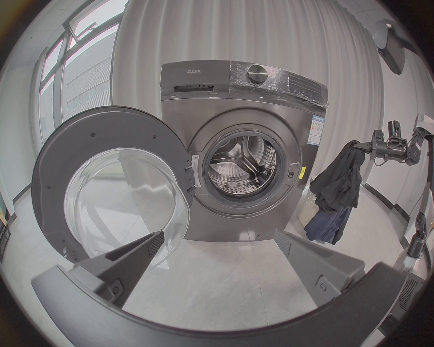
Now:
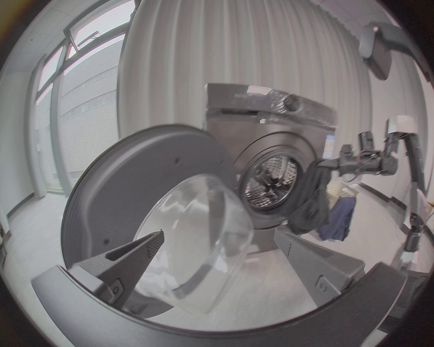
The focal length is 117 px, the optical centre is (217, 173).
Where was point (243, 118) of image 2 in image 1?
[198, 94]
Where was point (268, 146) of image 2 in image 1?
[231, 124]
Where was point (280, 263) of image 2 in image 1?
[254, 257]
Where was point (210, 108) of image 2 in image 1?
[164, 87]
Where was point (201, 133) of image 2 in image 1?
[121, 111]
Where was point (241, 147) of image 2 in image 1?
[197, 125]
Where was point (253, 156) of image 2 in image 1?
[213, 135]
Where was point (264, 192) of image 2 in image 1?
[248, 180]
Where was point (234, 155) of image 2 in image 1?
[191, 133]
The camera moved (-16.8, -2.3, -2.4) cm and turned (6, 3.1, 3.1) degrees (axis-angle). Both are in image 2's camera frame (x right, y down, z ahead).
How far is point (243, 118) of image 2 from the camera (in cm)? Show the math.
Same point in image 1: (198, 94)
Lens distortion: too large to triangulate
Estimated depth ≈ 34.7 cm
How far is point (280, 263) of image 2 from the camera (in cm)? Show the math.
Same point in image 1: (254, 257)
Lens distortion: too large to triangulate
Estimated depth ≈ 53.3 cm
